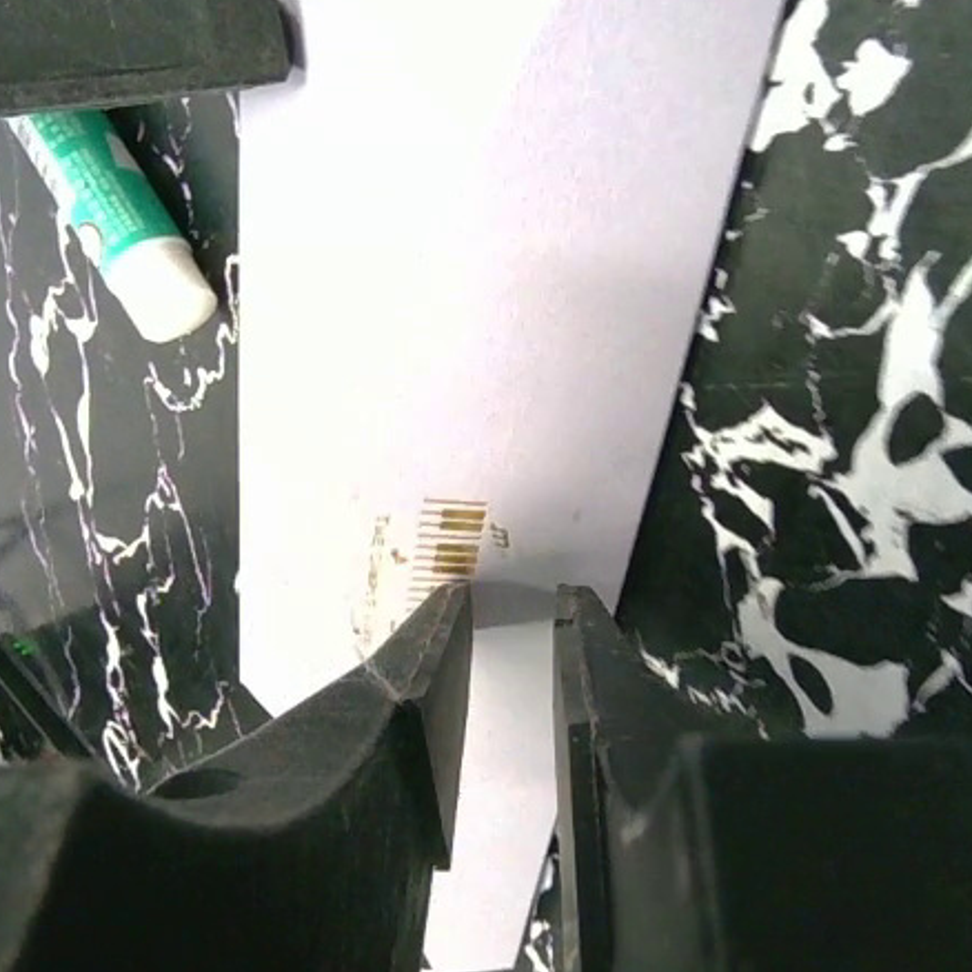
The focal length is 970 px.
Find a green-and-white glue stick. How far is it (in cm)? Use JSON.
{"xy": [120, 220], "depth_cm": 20.3}
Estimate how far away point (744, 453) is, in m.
0.136
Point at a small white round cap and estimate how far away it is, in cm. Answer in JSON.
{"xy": [158, 287], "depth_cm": 20.4}
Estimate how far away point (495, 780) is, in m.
0.201
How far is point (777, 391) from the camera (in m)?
0.130
